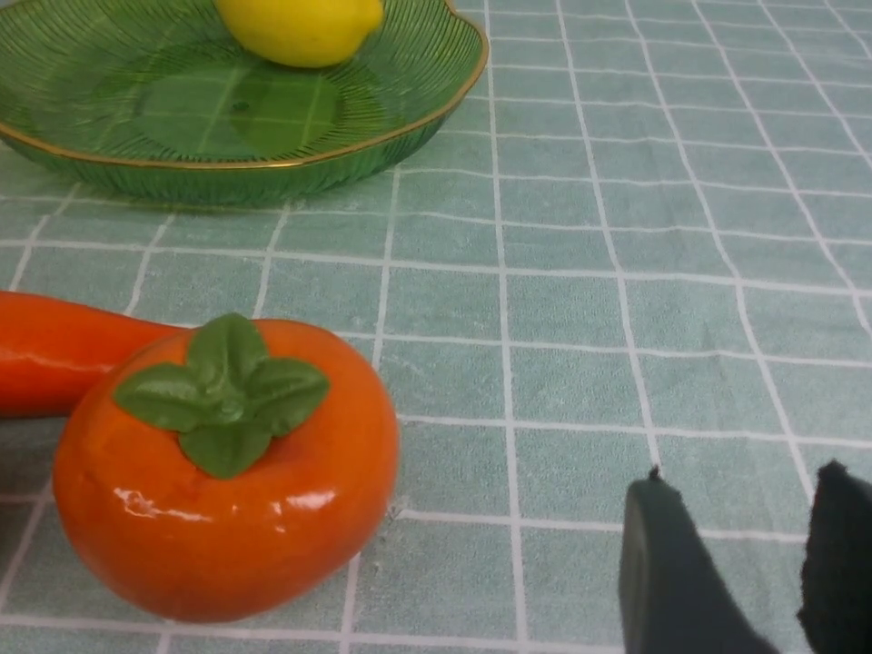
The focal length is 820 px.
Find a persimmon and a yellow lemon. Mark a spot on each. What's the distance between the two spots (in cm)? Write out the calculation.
Persimmon: pixel (227, 452), depth ≈ 19.6 cm
Yellow lemon: pixel (300, 33), depth ≈ 43.5 cm
Offset across the image ≈ 19.0 cm
Depth offset = 43.5 − 19.6 = 23.9 cm
Total distance = √(offset across the image² + depth offset²) = √(19.0² + 23.9²) = 30.5 cm
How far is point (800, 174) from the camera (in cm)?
41.0
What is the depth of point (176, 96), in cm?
43.6
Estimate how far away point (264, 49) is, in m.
0.446
